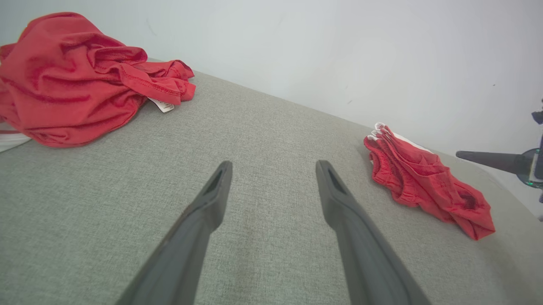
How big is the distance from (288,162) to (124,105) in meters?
0.211

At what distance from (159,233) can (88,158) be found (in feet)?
0.364

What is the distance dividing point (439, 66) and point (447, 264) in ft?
1.855

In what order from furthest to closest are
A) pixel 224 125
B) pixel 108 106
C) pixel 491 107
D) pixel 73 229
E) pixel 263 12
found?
pixel 491 107
pixel 263 12
pixel 224 125
pixel 108 106
pixel 73 229

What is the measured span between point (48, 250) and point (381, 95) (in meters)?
0.730

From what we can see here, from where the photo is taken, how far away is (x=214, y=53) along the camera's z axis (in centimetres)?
55.1

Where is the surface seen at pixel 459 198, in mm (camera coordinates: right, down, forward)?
(245, 48, 261)

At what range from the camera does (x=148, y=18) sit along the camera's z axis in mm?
502

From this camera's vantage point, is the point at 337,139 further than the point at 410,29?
No

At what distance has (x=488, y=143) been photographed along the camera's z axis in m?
0.696

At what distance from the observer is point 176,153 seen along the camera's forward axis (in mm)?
231

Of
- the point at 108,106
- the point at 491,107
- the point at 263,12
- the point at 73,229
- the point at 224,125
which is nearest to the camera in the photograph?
the point at 73,229

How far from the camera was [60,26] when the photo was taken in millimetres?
216

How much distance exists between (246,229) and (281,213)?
4.1 centimetres

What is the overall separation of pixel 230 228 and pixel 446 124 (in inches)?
31.09

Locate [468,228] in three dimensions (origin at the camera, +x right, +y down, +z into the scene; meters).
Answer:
(0.271, 0.092, 0.273)

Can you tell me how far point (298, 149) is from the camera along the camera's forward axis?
0.301 meters

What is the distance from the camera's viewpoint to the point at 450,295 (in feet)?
0.690

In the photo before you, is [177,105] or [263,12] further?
[263,12]

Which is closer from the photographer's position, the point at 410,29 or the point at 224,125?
the point at 224,125

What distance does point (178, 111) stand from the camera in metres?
0.288

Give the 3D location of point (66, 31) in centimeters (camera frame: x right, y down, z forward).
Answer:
(-23.5, -15.0, 21.9)

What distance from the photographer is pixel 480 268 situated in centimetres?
24.7
